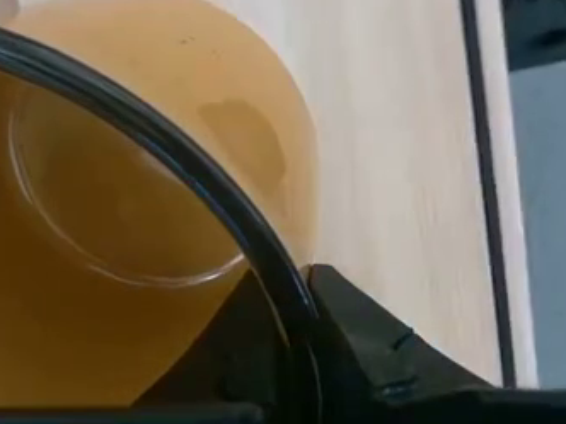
Question: Guess how far the surface at [515, 380] is from the lens.
Answer: 321 mm

Question: Guess how far the surface at [498, 38] is from the lens.
Answer: 318 mm

Question: Guess how far the surface at [496, 332] is from the lens.
Answer: 304 mm

Question: Guess how far the surface at [326, 414] is from the lens.
Answer: 78 mm

Question: Guess how far the surface at [28, 166] is from the lens.
Answer: 156 mm

